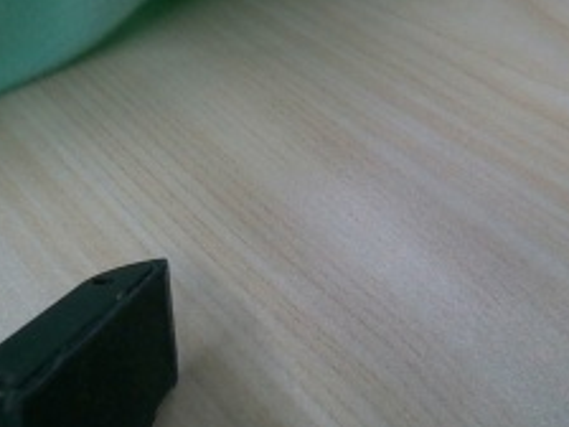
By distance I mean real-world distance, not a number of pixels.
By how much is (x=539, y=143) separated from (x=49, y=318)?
0.327 feet

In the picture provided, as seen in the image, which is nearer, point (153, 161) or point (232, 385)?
point (232, 385)

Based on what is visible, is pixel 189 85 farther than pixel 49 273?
Yes

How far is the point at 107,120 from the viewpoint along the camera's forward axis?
0.443ft

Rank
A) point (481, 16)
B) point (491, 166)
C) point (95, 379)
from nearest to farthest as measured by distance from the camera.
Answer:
point (95, 379) → point (491, 166) → point (481, 16)

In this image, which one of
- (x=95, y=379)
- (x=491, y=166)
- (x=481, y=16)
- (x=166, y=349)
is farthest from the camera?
(x=481, y=16)

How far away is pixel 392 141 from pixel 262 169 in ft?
0.095

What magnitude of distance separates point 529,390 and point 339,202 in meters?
0.052

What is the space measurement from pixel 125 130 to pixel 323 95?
45 millimetres

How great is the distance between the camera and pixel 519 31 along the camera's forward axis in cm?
13.3

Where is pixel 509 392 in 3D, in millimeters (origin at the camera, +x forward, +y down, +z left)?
(90, 31, -39)

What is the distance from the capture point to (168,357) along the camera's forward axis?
0.307 feet

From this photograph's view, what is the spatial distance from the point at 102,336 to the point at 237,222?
54mm

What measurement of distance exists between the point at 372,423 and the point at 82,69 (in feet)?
0.355

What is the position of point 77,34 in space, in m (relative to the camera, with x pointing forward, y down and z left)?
(0.143, -0.042, 0.048)

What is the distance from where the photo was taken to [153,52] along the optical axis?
145mm

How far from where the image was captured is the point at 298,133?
4.95 inches

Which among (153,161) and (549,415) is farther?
(153,161)

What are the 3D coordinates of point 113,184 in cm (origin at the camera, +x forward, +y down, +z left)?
(12.6, -0.6, 3.6)

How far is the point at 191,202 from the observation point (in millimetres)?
120

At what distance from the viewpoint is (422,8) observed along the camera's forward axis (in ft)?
0.462

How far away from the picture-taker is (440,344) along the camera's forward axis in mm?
97

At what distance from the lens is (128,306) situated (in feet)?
0.231
